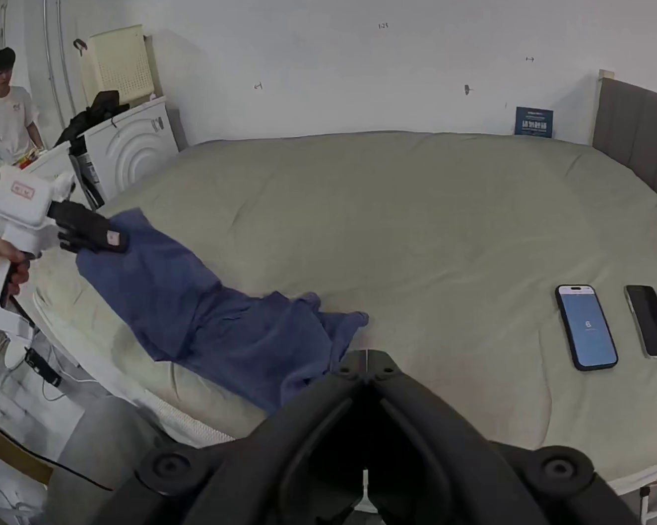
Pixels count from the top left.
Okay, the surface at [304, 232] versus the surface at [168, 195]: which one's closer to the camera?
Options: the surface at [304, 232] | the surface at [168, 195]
the surface at [304, 232]
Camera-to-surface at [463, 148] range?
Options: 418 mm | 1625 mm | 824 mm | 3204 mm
824 mm
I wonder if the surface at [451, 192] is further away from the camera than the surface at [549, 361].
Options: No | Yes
Yes
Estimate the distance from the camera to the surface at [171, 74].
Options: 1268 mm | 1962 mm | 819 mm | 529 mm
1268 mm
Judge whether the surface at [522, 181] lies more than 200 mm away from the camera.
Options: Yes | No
Yes
